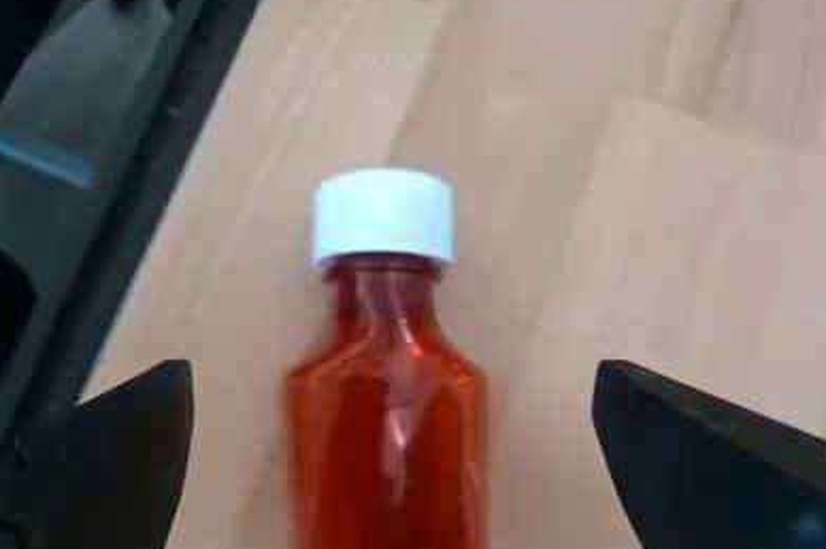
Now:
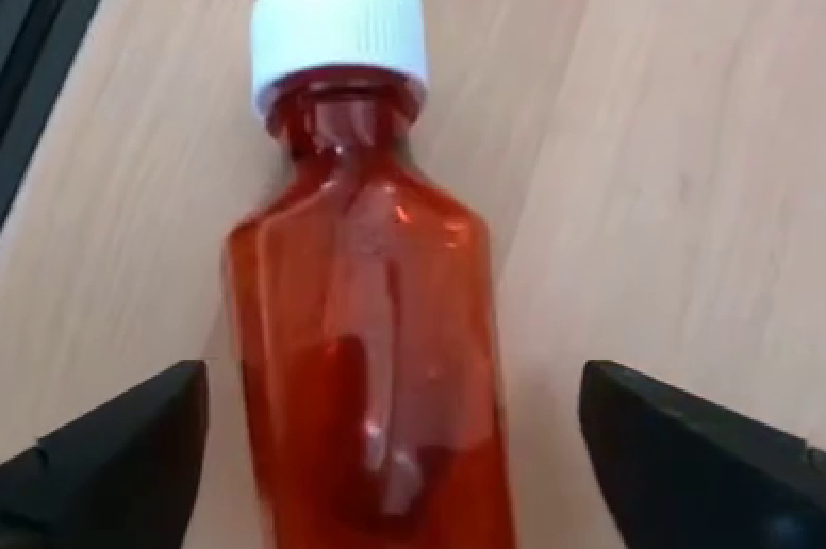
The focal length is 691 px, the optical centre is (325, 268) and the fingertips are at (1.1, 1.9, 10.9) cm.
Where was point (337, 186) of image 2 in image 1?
[371, 344]
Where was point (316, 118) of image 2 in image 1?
[361, 292]
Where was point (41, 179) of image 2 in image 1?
[135, 302]
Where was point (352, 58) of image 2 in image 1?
[391, 247]
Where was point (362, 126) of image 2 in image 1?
[396, 296]
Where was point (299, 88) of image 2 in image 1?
[348, 263]
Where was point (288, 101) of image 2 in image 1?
[339, 274]
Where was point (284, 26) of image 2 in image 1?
[339, 216]
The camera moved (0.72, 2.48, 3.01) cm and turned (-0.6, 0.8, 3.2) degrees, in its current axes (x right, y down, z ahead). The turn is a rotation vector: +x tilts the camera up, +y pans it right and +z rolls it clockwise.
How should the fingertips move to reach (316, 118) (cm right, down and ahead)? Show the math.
In image 1: (361, 292)
Lens distortion: small
With the camera's turn undone = (361, 292) rotated by (0.6, -0.8, -3.2) degrees = (352, 283)
Parallax in y = 283 − 118 = 165 px
Pixels from centre = 283 − 268 = 15 px
Depth = (focal length × move down − pixels from centre × move ahead) ÷ parallax = (691 × 2.48 − 15 × 3.01) ÷ 165 = (1713.68 − 45.15) ÷ 165 = 1668.53 ÷ 165 = 10.1 cm
Right of the camera = (x − centre x) × depth ÷ focal length = (316 − 325) × 10.1 ÷ 691 = -0.1 cm
Down from the camera = (y − centre y) × depth ÷ focal length = (118 − 268) × 10.1 ÷ 691 = -2.2 cm
Offset = (right, down, depth) − fingertips = (-0.1, -2.2, 10.1) − (1.1, 1.9, 10.9) = (-1.2, -4.1, -0.8) cm
Between the fingers? no
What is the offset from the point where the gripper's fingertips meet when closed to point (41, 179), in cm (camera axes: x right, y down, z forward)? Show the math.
In image 1: (135, 302)
Lens distortion: small
With the camera's turn undone = (135, 302) rotated by (0.6, -0.8, -3.2) degrees = (127, 306)
Parallax in y = 306 − 179 = 127 px
Pixels from centre = 306 − 268 = 38 px
Depth = (focal length × move down − pixels from centre × move ahead) ÷ parallax = (691 × 2.48 − 38 × 3.01) ÷ 127 = (1713.68 − 114.38) ÷ 127 = 1599.3 ÷ 127 = 12.6 cm
Right of the camera = (x − centre x) × depth ÷ focal length = (41 − 325) × 12.6 ÷ 691 = -5.2 cm
Down from the camera = (y − centre y) × depth ÷ focal length = (179 − 268) × 12.6 ÷ 691 = -1.6 cm
Offset = (right, down, depth) − fingertips = (-5.2, -1.6, 12.6) − (1.1, 1.9, 10.9) = (-6.3, -3.5, 1.7) cm
Between the fingers? no
